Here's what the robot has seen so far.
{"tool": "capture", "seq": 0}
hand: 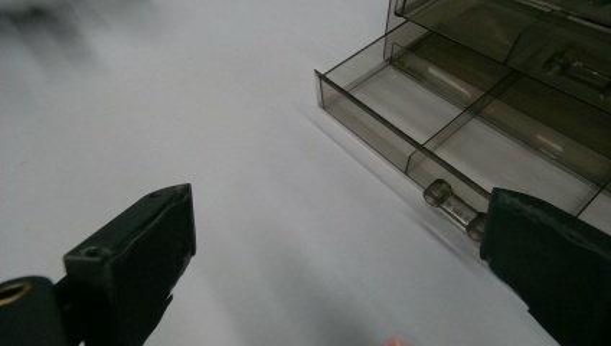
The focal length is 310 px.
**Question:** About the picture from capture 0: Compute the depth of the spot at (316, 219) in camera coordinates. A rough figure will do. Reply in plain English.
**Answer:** The camera sees the spot at (316, 219) at a depth of 17 cm.

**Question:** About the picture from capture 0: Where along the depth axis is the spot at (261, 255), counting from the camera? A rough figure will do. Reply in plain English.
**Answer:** Measured from the camera, the spot at (261, 255) is 16 cm away.

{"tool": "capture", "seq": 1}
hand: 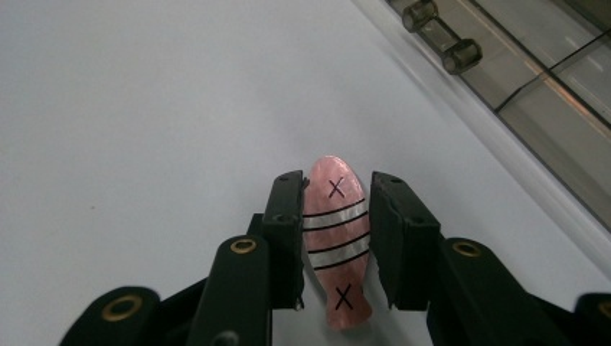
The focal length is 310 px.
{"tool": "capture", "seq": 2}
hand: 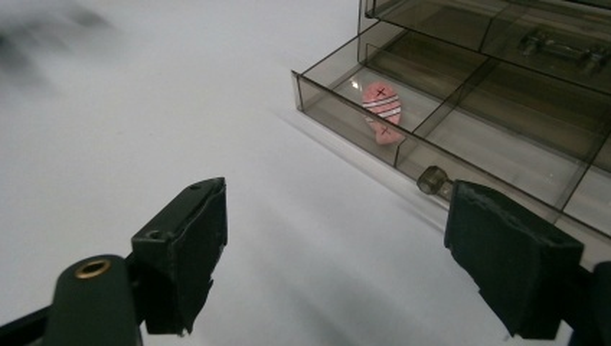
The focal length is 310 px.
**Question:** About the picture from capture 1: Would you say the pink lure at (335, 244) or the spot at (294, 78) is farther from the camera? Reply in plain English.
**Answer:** Comparing the spot at (294, 78) and the pink lure at (335, 244), the more distant object is the spot at (294, 78).

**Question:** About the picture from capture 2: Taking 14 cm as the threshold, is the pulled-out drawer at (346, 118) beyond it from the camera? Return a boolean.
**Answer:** true

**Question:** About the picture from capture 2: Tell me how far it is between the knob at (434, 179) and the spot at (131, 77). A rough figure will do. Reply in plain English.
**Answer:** Straight-line distance, the knob at (434, 179) to the spot at (131, 77): 24 cm.

